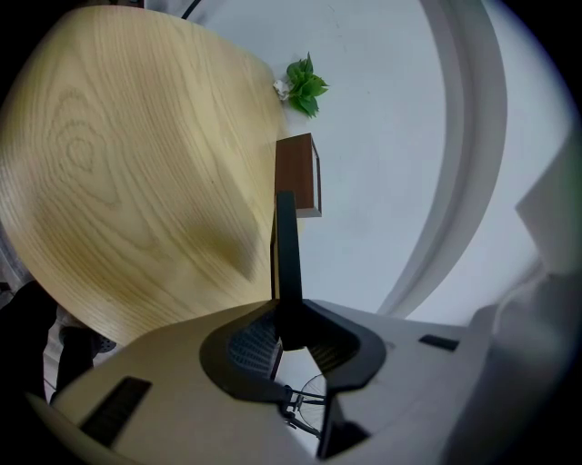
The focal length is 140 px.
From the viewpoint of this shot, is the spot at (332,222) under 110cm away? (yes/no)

Yes.

